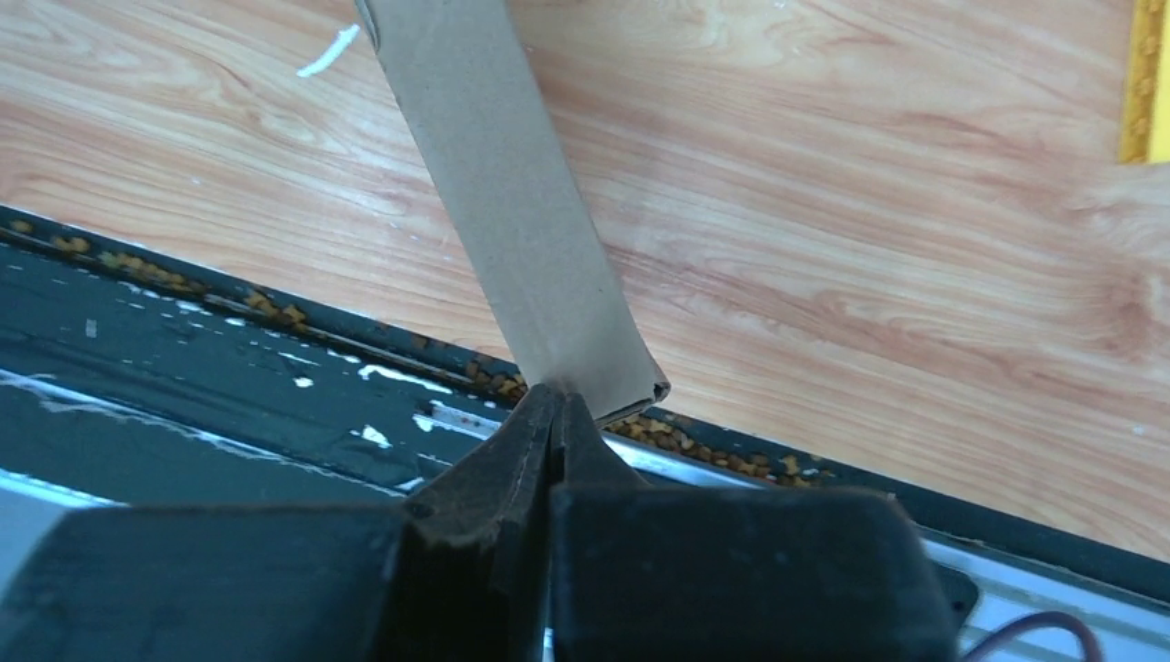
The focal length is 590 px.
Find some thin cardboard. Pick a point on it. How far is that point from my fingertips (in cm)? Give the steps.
Where the fingertips would meet: pixel (555, 399), depth ≈ 14.9 cm
Thin cardboard: pixel (449, 48), depth ≈ 12.9 cm
Forward = object depth - fingertip depth = 12.9 - 14.9 = -2.0 cm
Right of the fingertips ≈ -2.3 cm
Down from the fingertips ≈ -7.9 cm
Total distance = √(forward² + right² + down²) = √((-2.0)² + (-2.3)² + (-7.9)²) = 8.5 cm
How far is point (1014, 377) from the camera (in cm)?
28.7
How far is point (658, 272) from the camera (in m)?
0.276
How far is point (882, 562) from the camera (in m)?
0.032
